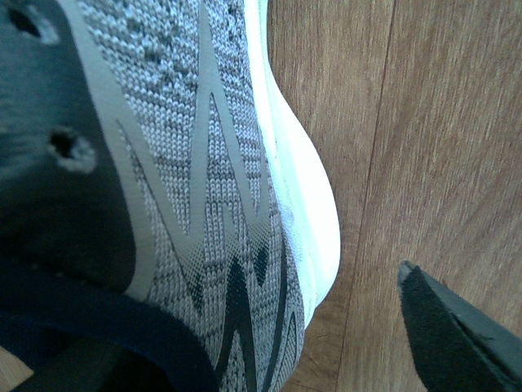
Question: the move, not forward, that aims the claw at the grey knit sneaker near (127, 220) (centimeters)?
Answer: left: 2.8 cm, then up: 4.4 cm

